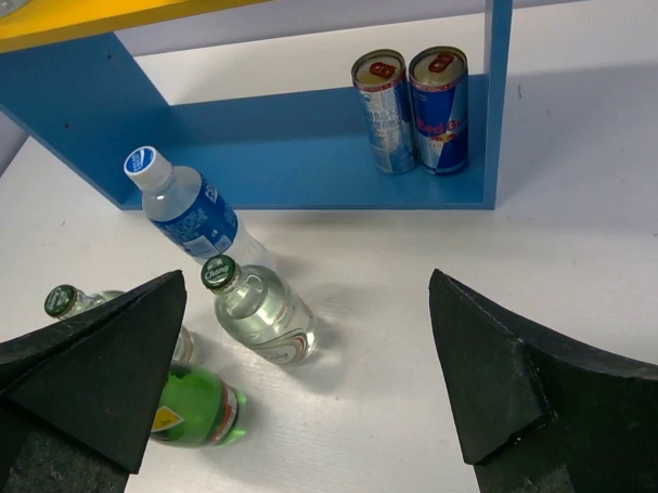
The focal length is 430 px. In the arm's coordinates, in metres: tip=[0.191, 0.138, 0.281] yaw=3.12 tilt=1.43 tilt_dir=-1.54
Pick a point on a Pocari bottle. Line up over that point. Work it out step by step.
Pocari bottle: at (182, 203)
Where the gripper would land: (409, 408)
Offset right in the image ~ -0.152 m
Offset up in the image ~ 0.141 m
Image right, in the arm's axes = (cos(yaw), sin(yaw)) = (cos(3.12), sin(3.12)) = (-1.000, 0.022)
Image up, in the arm's axes = (-sin(yaw), cos(yaw)) = (-0.022, -1.000)
Move = offset right * image right + offset up * image up = -0.152 * (-1.000, 0.022) + 0.141 * (-0.022, -1.000) = (0.149, -0.144) m
Goal = tip + move = (0.191, 0.138) + (0.149, -0.144) = (0.340, -0.006) m
Distance to move = sqrt(0.149**2 + (-0.144)**2) = 0.207 m
Lined up before the move (within 0.02 m)? 0.207 >= 0.02, so no
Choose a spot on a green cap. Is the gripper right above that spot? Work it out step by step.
Green cap: at (218, 271)
Where the gripper would land: (409, 408)
Offset right in the image ~ -0.107 m
Offset up in the image ~ 0.071 m
Image right, in the arm's axes = (cos(yaw), sin(yaw)) = (cos(3.12), sin(3.12)) = (-1.000, 0.022)
Image up, in the arm's axes = (-sin(yaw), cos(yaw)) = (-0.022, -1.000)
Move = offset right * image right + offset up * image up = -0.107 * (-1.000, 0.022) + 0.071 * (-0.022, -1.000) = (0.105, -0.073) m
Goal = tip + move = (0.191, 0.138) + (0.105, -0.073) = (0.296, 0.065) m
Distance to move = sqrt(0.105**2 + (-0.073)**2) = 0.128 m
Lined up (within 0.02 m)? 0.128 >= 0.02, so no
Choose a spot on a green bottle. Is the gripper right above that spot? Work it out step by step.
Green bottle: at (201, 409)
Where the gripper would land: (409, 408)
Offset right in the image ~ -0.164 m
Offset up in the image ~ -0.007 m
Image right, in the arm's axes = (cos(yaw), sin(yaw)) = (cos(3.12), sin(3.12)) = (-1.000, 0.022)
Image up, in the arm's axes = (-sin(yaw), cos(yaw)) = (-0.022, -1.000)
Move = offset right * image right + offset up * image up = -0.164 * (-1.000, 0.022) + (-0.007) * (-0.022, -1.000) = (0.164, 0.003) m
Goal = tip + move = (0.191, 0.138) + (0.164, 0.003) = (0.355, 0.141) m
Distance to move = sqrt(0.164**2 + 0.003**2) = 0.164 m
Lined up (within 0.02 m)? 0.164 >= 0.02, so no
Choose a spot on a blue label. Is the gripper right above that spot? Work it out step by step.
Blue label: at (204, 230)
Where the gripper would land: (409, 408)
Offset right in the image ~ -0.149 m
Offset up in the image ~ 0.133 m
Image right, in the arm's axes = (cos(yaw), sin(yaw)) = (cos(3.12), sin(3.12)) = (-1.000, 0.022)
Image up, in the arm's axes = (-sin(yaw), cos(yaw)) = (-0.022, -1.000)
Move = offset right * image right + offset up * image up = -0.149 * (-1.000, 0.022) + 0.133 * (-0.022, -1.000) = (0.146, -0.136) m
Goal = tip + move = (0.191, 0.138) + (0.146, -0.136) = (0.337, 0.002) m
Distance to move = sqrt(0.146**2 + (-0.136)**2) = 0.200 m
Lined up (within 0.02 m)? 0.200 >= 0.02, so no
